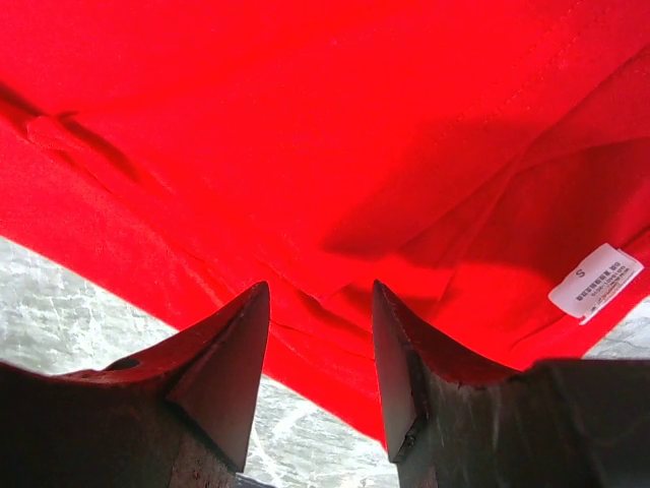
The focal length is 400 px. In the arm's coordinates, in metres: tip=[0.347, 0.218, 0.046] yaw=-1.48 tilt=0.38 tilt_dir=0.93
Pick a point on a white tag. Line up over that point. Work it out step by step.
White tag: at (607, 269)
Going straight down, the gripper lands at: (336, 255)
Offset right in the picture ≈ 0.093 m
Offset up in the picture ≈ 0.019 m (as if seen from straight overhead; perspective puts the point's pixel below the landing spot)
Picture right, in the arm's axes = (cos(yaw), sin(yaw)) = (cos(-1.48), sin(-1.48)) = (0.091, -0.996)
Picture up, in the arm's axes = (-sin(yaw), cos(yaw)) = (0.996, 0.091)
Move = offset right × picture right + offset up × picture up = 0.093 × (0.091, -0.996) + 0.019 × (0.996, 0.091) = (0.027, -0.091) m
Goal = tip + move = (0.347, 0.218) + (0.027, -0.091) = (0.374, 0.127) m
Distance to move = √(0.027² + (-0.091)²) = 0.095 m
Lined up already (within 0.02 m)? 0.095 ≥ 0.02, so no
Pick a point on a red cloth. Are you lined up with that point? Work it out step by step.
Red cloth: at (448, 151)
Going straight down, the gripper lands at: (336, 255)
Offset right in the picture ≈ 0.037 m
Offset up in the picture ≈ 0.050 m
Picture right, in the arm's axes = (cos(yaw), sin(yaw)) = (cos(-1.48), sin(-1.48)) = (0.091, -0.996)
Picture up, in the arm's axes = (-sin(yaw), cos(yaw)) = (0.996, 0.091)
Move = offset right × picture right + offset up × picture up = 0.037 × (0.091, -0.996) + 0.050 × (0.996, 0.091) = (0.053, -0.032) m
Goal = tip + move = (0.347, 0.218) + (0.053, -0.032) = (0.400, 0.186) m
Distance to move = √(0.053² + (-0.032)²) = 0.062 m
Lined up (within 0.02 m)? 0.062 ≥ 0.02, so no
